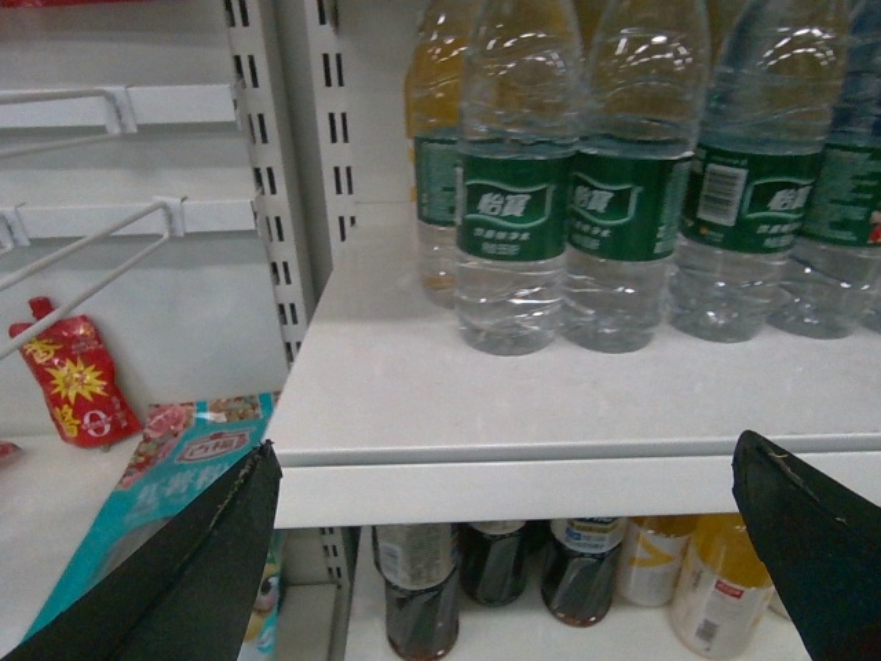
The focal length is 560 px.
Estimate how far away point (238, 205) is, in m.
0.52
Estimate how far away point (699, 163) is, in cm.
31.0
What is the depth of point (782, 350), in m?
0.34
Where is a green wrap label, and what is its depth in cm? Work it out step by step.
Location: (625, 200)
Edge pixels: (626, 261), (629, 159)
Apparent span = sqrt((629 - 626)^2 + (261 - 159)^2) = 102 px
Physical span ≈ 5.3 cm
Distance = focal length * physical span / apparent span = 560 * 5.3 / 102 = 29.1 cm
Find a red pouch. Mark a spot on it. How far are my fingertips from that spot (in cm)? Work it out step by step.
Where the fingertips would meet: pixel (501, 471), depth ≈ 10.0 cm
Red pouch: pixel (69, 358), depth ≈ 58.8 cm
Forward = object depth - fingertip depth = 58.8 - 10.0 = 48.8 cm
Right of the fingertips ≈ -41.7 cm
Down from the fingertips ≈ -0.9 cm
Straight-line distance = sqrt(forward^2 + right^2 + down^2) = sqrt(48.8^2 + (-41.7)^2 + (-0.9)^2) = 64.2 cm
